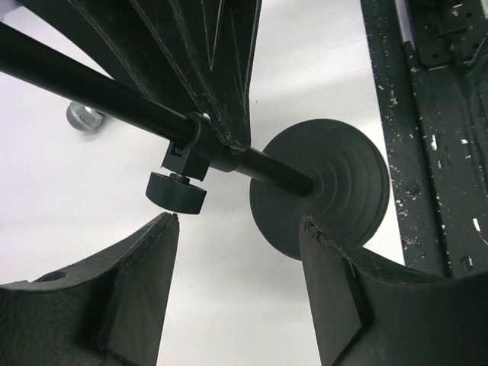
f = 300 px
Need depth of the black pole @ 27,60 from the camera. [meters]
~0.077 m

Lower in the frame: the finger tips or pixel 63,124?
the finger tips

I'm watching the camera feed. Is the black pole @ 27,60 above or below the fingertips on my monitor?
above

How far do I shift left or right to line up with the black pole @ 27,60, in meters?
0.053 m to the left

